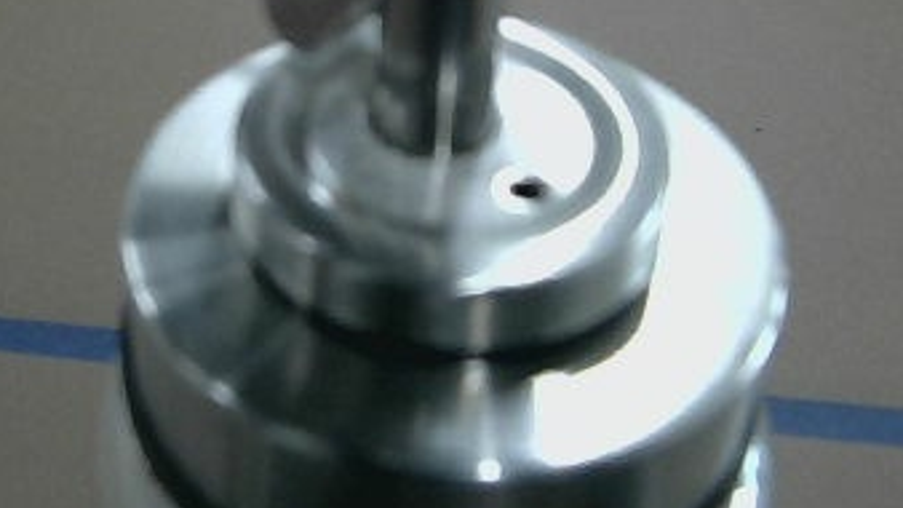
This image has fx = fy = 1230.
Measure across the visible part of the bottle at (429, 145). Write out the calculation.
True span ≈ 4.8 cm
Endpoints: (164, 124), (753, 172)
Span in the image = √((753 - 164)² + (172 - 124)²) = 591 px
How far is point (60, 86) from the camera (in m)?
0.374
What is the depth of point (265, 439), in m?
0.085
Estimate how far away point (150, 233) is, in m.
0.097
